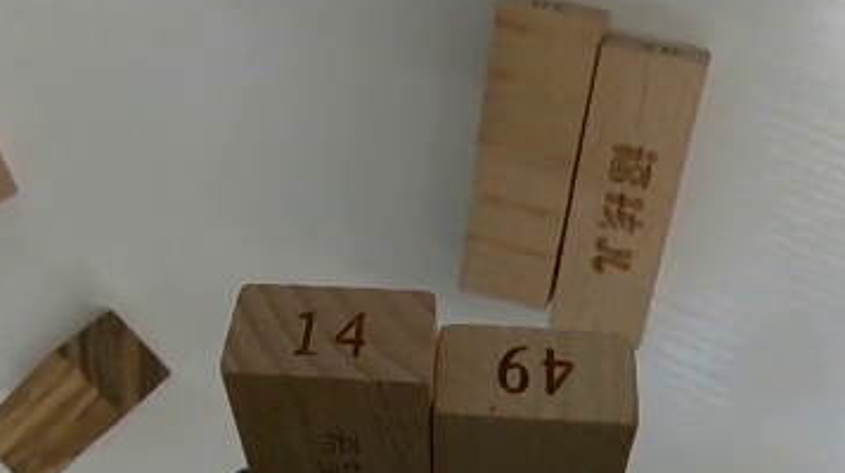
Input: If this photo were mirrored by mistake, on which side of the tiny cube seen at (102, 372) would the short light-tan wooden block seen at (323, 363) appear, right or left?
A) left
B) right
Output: A
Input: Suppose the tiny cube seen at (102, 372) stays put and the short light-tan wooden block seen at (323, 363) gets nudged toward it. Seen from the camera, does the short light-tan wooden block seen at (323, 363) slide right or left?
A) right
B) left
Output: B
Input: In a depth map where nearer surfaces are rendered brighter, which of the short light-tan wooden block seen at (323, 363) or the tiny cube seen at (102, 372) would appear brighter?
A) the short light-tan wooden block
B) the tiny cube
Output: A
